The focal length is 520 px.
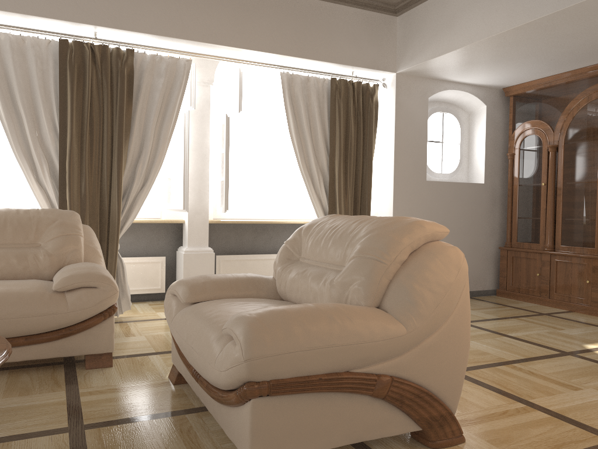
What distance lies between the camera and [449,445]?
203cm

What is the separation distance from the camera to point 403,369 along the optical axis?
6.39 ft

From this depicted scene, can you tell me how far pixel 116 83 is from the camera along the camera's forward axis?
164 inches

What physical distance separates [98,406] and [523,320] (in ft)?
11.7

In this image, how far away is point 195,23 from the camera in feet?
14.1

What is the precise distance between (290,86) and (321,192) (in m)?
1.05

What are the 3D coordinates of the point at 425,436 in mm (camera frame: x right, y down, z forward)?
(493, 826, 2021)

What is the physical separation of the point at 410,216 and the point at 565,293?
1652mm

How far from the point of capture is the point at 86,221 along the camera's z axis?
403cm

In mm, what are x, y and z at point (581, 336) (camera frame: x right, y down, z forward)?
(2140, 848, 3926)

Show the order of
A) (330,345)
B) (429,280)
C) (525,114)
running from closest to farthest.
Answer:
1. (330,345)
2. (429,280)
3. (525,114)

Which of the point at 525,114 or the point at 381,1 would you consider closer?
the point at 381,1

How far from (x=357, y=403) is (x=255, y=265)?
3.64 meters

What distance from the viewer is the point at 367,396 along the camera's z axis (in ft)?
6.19

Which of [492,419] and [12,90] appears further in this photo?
[12,90]

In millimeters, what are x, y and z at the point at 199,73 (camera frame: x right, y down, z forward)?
(-930, -1409, 4835)

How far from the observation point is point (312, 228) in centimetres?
273

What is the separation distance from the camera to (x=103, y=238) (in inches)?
165

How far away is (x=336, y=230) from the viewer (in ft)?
8.17

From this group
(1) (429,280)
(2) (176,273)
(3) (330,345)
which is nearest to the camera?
(3) (330,345)

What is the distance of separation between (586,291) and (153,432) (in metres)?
4.25

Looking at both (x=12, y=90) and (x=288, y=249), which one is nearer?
(x=288, y=249)

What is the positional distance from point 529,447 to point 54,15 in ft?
13.4
